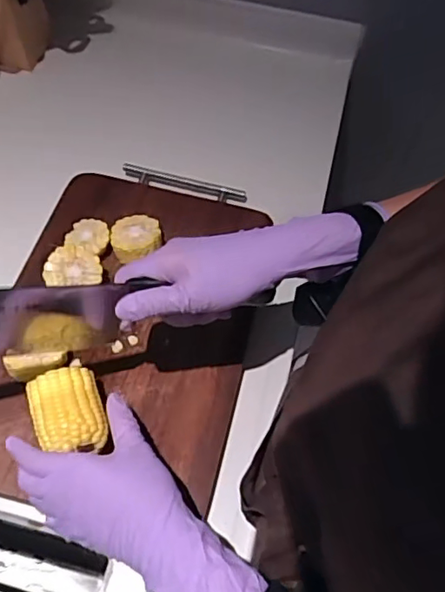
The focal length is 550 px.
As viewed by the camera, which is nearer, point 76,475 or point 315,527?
point 315,527

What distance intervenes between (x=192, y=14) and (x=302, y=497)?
29.04 inches

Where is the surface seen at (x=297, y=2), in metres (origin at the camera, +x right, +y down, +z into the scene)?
(0.108, -0.420, 0.777)

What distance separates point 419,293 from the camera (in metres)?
0.265

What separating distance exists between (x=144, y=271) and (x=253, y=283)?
80mm

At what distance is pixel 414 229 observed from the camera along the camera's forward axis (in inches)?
11.40

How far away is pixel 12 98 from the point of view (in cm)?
77.4

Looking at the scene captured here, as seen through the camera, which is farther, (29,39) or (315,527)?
(29,39)

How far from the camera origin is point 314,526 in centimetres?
29.8

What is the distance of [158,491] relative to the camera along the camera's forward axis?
0.389 meters

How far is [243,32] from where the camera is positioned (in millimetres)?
817

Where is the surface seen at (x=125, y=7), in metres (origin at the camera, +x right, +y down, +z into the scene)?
(-0.146, -0.436, 0.824)

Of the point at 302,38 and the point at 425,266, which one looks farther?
the point at 302,38

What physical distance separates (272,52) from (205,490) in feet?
2.121

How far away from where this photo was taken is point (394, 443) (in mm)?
240

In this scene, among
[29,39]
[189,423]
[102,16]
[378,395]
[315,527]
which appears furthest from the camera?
[102,16]

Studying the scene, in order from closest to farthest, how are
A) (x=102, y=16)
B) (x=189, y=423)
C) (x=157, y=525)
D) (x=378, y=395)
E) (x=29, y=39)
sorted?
(x=378, y=395) < (x=157, y=525) < (x=189, y=423) < (x=29, y=39) < (x=102, y=16)

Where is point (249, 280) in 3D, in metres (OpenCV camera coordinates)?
(0.020, -0.011, 0.394)

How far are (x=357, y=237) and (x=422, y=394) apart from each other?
0.194 meters

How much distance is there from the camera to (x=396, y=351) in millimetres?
256

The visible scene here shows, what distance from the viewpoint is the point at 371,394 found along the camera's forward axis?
259 mm

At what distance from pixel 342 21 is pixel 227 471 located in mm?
645

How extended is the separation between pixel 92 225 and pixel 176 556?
344 millimetres
